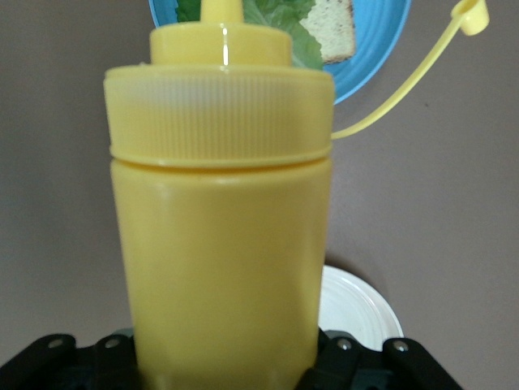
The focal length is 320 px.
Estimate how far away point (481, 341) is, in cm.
31.8
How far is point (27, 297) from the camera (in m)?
0.309
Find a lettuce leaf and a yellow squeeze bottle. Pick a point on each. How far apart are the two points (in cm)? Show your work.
Lettuce leaf: at (280, 14), depth ≈ 23.4 cm
Yellow squeeze bottle: at (220, 127), depth ≈ 6.5 cm
Gap in the image plane ≈ 12.5 cm
Depth gap = 23.4 − 6.5 = 16.9 cm
Total distance = √(gap in the image plane² + depth gap²) = √(12.5² + 16.9²) = 21.0 cm
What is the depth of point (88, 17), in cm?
26.0
